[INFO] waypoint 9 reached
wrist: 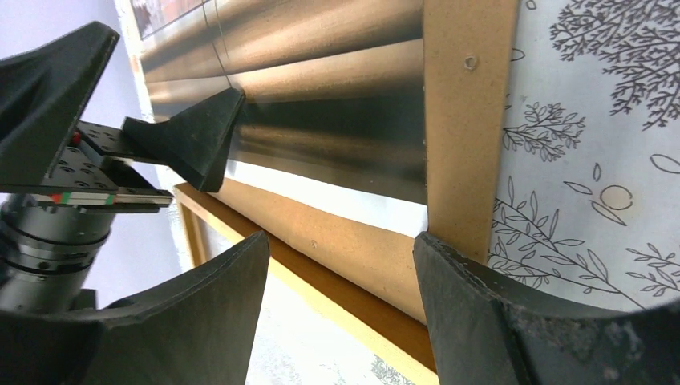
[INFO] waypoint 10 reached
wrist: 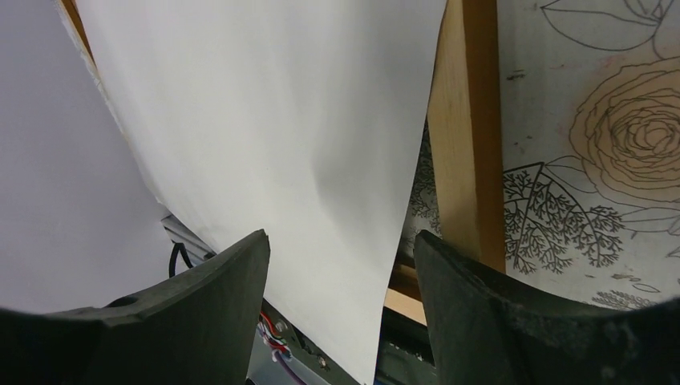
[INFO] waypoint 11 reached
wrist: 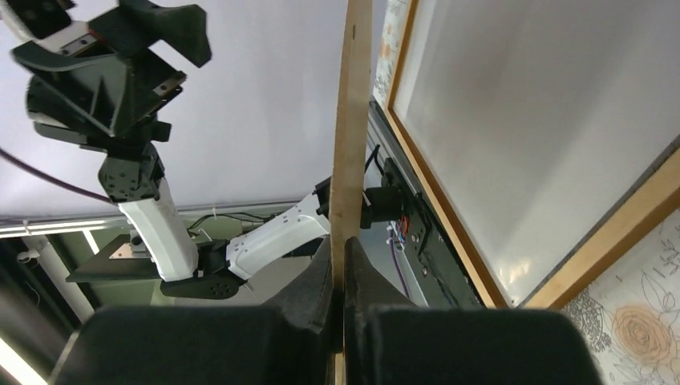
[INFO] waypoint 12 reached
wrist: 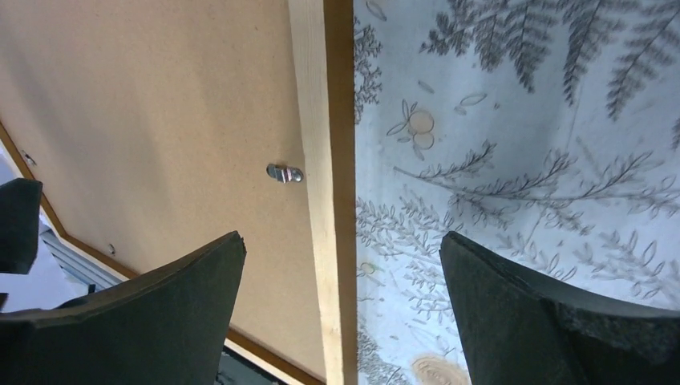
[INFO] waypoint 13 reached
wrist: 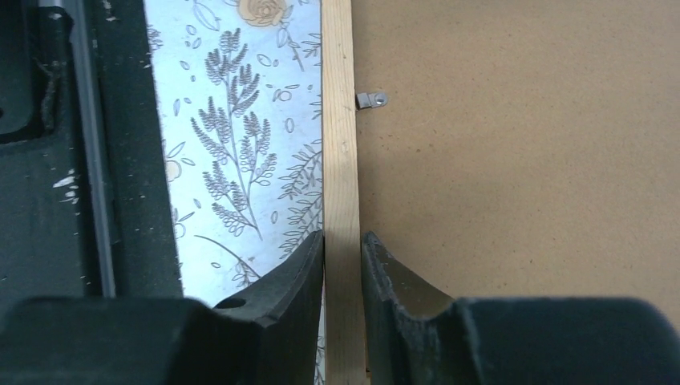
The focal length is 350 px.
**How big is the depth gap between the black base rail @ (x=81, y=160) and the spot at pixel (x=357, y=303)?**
roughly 2.5 centimetres

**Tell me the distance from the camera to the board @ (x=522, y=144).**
roughly 17.4 centimetres

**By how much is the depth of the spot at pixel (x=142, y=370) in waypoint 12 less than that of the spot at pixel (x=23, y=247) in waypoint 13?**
7.3 centimetres

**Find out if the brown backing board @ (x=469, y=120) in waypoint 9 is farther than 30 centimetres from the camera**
nope

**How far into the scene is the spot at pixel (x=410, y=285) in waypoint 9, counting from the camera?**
roughly 16.4 centimetres

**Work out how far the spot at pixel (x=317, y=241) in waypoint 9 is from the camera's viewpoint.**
roughly 21.4 centimetres

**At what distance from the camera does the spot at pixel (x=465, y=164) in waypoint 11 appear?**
roughly 43.3 centimetres

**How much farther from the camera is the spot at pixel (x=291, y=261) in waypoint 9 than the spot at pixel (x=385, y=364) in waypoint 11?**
19.7 centimetres

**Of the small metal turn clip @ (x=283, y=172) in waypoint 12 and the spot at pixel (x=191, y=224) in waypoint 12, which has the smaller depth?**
the small metal turn clip @ (x=283, y=172) in waypoint 12

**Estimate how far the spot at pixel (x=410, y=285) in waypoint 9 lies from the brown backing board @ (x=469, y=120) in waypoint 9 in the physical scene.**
roughly 8.3 centimetres

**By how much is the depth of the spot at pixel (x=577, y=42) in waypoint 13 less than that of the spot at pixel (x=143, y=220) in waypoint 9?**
35.9 centimetres

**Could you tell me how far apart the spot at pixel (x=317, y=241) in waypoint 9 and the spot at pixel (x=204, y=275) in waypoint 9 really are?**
roughly 12.2 centimetres

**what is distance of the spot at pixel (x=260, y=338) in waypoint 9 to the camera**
roughly 35.6 centimetres

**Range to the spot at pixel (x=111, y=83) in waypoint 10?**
roughly 43.0 centimetres

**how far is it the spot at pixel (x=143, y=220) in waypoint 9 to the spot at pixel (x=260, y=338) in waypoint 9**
roughly 32.3 centimetres

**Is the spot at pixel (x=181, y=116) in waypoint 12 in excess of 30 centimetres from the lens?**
nope

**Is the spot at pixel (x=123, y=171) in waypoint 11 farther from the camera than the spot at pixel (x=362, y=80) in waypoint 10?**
yep

